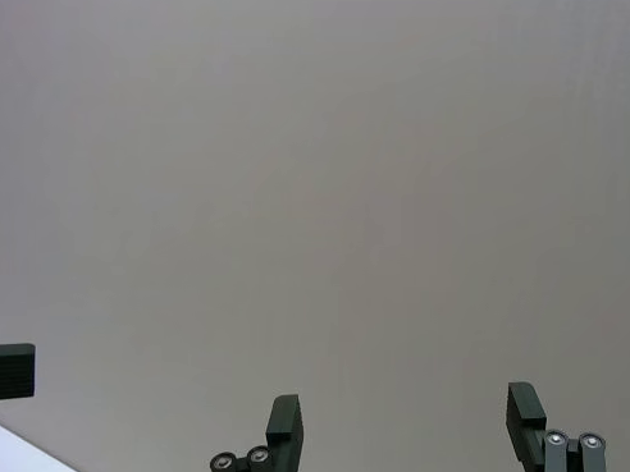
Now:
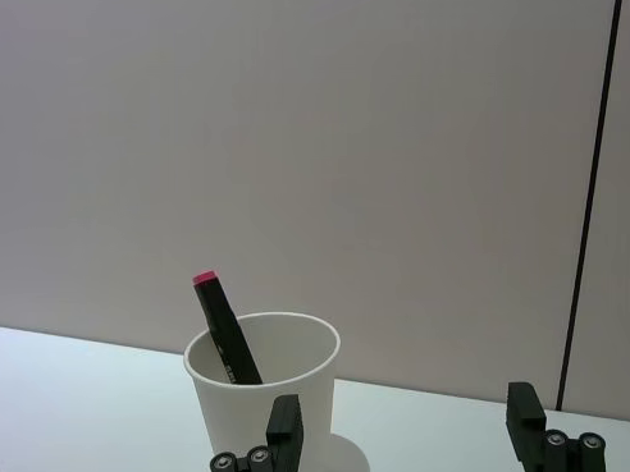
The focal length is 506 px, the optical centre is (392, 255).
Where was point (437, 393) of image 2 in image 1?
out of view
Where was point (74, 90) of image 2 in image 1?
[224, 199]
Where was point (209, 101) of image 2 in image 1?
[376, 242]
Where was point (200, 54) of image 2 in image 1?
[383, 184]
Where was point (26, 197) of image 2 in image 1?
[129, 306]
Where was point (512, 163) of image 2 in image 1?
out of view
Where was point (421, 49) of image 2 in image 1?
out of view
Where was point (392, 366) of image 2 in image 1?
out of view
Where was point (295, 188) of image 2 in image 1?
[461, 383]
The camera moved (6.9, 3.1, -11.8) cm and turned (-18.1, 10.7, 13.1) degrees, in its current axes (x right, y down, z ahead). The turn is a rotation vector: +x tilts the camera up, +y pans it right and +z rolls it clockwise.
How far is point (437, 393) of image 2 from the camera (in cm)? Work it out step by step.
Same point in image 1: out of view, so can't triangulate
Depth ≈ 44.8 cm
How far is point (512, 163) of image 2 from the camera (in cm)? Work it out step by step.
Same point in image 1: out of view, so can't triangulate
Depth ≈ 36.2 cm
